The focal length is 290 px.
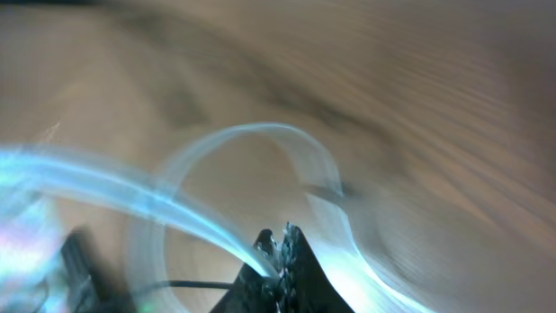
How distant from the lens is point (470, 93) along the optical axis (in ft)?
0.834

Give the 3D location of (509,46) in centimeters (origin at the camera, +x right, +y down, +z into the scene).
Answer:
(19.6, -9.3, 24.6)

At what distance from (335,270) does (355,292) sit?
26 millimetres

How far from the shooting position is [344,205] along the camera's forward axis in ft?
0.958

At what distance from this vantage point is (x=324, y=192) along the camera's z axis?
1.004 feet

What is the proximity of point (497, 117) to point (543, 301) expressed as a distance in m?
0.137

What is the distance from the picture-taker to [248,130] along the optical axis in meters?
0.380

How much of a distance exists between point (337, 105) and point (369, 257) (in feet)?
0.518

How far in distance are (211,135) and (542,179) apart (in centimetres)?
35.5

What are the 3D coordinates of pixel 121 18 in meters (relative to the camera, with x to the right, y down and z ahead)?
(-0.358, -0.317, 0.656)

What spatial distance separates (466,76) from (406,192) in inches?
4.56

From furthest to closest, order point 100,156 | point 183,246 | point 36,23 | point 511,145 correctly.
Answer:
1. point 36,23
2. point 100,156
3. point 183,246
4. point 511,145

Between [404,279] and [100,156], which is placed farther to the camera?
[100,156]

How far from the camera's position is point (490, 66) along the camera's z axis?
0.822ft

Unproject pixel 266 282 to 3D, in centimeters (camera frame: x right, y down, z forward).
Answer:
(-0.3, 2.9, 6.6)

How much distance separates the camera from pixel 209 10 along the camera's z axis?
1.591ft

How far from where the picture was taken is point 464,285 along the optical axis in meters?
0.228

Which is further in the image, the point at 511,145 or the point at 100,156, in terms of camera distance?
the point at 100,156

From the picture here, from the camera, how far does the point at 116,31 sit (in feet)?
2.150

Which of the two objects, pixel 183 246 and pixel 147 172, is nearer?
pixel 183 246

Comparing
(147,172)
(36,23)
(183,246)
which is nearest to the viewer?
(183,246)

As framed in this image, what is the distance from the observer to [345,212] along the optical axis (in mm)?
289

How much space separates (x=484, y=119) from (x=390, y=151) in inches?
3.13
